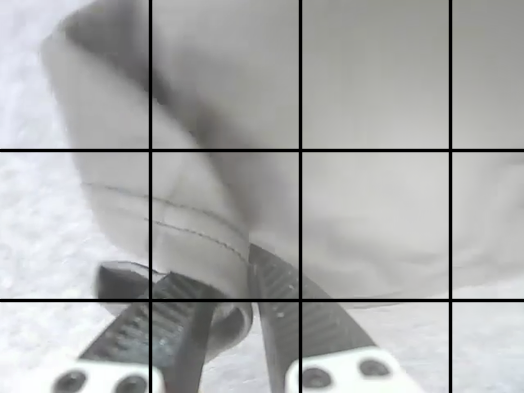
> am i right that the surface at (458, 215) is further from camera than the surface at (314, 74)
Yes
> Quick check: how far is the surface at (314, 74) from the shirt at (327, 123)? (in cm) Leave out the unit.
2.1
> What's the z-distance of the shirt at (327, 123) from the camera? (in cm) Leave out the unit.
15.5
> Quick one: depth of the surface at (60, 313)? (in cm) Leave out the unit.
20.7
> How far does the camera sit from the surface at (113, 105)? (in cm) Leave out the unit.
14.2
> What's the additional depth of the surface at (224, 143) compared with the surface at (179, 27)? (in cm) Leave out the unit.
2.4
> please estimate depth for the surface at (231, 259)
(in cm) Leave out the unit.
12.8
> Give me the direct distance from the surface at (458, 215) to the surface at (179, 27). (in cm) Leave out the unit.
14.8
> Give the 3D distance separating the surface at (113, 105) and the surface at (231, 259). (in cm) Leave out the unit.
7.4
